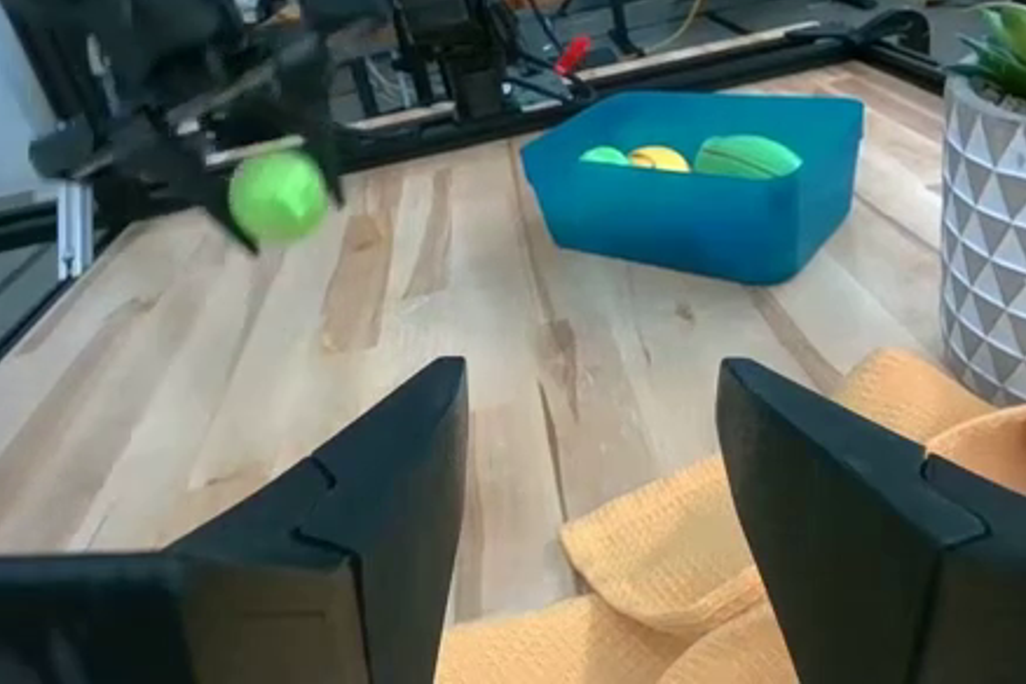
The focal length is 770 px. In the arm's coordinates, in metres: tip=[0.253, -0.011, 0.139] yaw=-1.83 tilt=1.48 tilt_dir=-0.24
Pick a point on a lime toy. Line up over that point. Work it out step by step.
Lime toy: at (279, 202)
Going straight down, the gripper lands: below the picture
Offset right in the picture ≈ -0.150 m
Offset up in the picture ≈ 0.261 m
Picture right, in the arm's axes = (cos(yaw), sin(yaw)) = (cos(-1.83), sin(-1.83)) = (-0.256, -0.967)
Picture up, in the arm's axes = (-sin(yaw), cos(yaw)) = (0.967, -0.256)
Move = offset right × picture right + offset up × picture up = -0.150 × (-0.256, -0.967) + 0.261 × (0.967, -0.256) = (0.291, 0.078) m
Goal = tip + move = (0.253, -0.011) + (0.291, 0.078) = (0.544, 0.067) m
Distance to move = √(0.291² + 0.078²) = 0.301 m
Lined up before the move (within 0.02 m)? 0.301 ≥ 0.02, so no
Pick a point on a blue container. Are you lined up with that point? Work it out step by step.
Blue container: at (734, 228)
Going straight down, the gripper lands: below the picture
Offset right in the picture ≈ 0.073 m
Offset up in the picture ≈ 0.283 m
Picture right, in the arm's axes = (cos(yaw), sin(yaw)) = (cos(-1.83), sin(-1.83)) = (-0.256, -0.967)
Picture up, in the arm's axes = (-sin(yaw), cos(yaw)) = (0.967, -0.256)
Move = offset right × picture right + offset up × picture up = 0.073 × (-0.256, -0.967) + 0.283 × (0.967, -0.256) = (0.255, -0.143) m
Goal = tip + move = (0.253, -0.011) + (0.255, -0.143) = (0.508, -0.154) m
Distance to move = √(0.255² + (-0.143)²) = 0.292 m
Lined up (within 0.02 m)? 0.292 ≥ 0.02, so no
